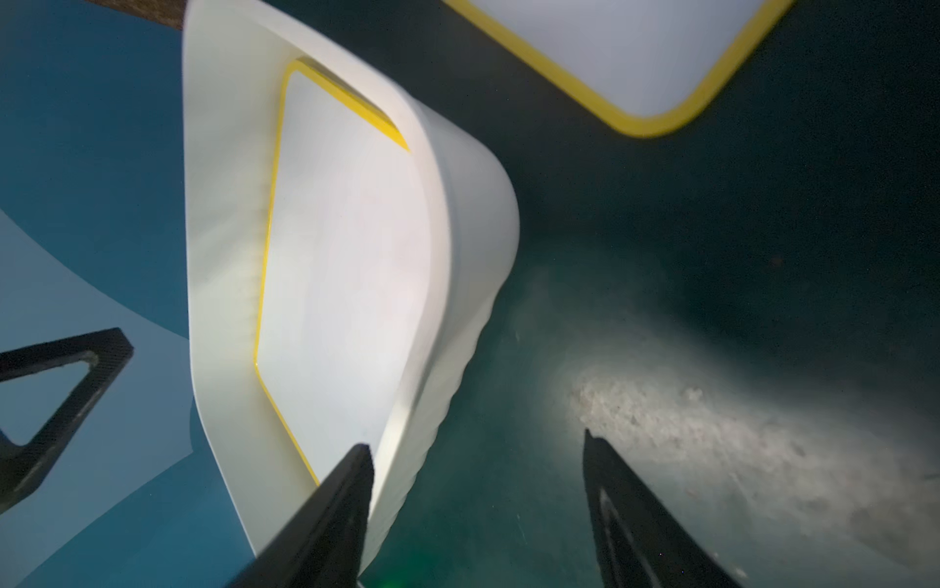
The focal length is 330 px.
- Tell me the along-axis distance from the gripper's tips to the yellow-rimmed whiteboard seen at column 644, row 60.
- 2.8in
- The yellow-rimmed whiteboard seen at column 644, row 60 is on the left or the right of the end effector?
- Right
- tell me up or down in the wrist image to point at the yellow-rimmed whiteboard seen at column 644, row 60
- Up
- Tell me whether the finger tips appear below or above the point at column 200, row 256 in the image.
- Below
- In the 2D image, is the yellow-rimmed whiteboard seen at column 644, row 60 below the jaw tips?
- No
